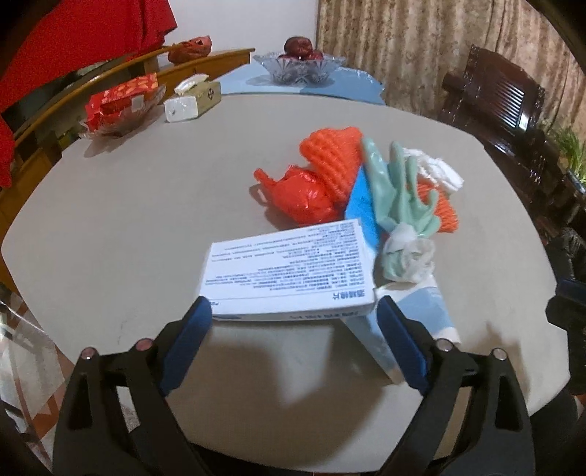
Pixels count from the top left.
red plastic bag visible	true
the mint green glove vs the spot at (180,366) nearer	the spot at (180,366)
white printed box (x, y)	(289,267)
